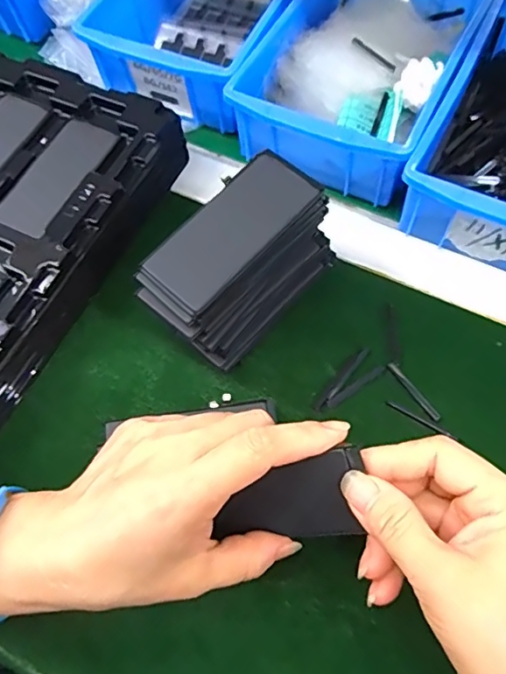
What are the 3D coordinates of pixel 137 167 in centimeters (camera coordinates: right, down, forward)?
(-7.9, -11.6, 36.1)

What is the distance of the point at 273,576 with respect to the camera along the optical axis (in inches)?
10.99

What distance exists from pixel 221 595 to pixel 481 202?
26.5 cm

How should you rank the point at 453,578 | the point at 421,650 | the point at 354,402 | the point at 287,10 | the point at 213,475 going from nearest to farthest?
the point at 453,578, the point at 213,475, the point at 421,650, the point at 354,402, the point at 287,10

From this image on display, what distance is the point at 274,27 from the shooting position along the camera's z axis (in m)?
0.38

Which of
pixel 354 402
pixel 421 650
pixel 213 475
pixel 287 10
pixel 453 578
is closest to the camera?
pixel 453 578

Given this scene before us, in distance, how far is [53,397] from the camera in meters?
0.34

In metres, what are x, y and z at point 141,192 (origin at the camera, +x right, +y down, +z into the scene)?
(-0.077, -0.100, 0.365)

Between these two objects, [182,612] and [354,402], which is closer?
[182,612]

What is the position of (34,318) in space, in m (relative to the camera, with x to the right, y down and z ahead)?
(-0.131, -0.011, 0.316)

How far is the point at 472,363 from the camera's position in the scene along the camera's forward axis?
0.34 metres

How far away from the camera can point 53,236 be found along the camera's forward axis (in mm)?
333

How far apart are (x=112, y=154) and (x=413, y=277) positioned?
0.726 ft

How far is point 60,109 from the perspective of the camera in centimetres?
38.5

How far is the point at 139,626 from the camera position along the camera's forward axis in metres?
0.27

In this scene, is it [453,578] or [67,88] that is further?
[67,88]

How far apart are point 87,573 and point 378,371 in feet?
0.64

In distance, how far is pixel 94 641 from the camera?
0.27 meters

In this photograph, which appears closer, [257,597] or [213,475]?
[213,475]

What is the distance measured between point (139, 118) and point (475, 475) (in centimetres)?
31.0

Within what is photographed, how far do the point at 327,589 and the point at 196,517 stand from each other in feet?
0.34

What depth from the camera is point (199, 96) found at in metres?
0.40

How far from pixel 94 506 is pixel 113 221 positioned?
192 millimetres
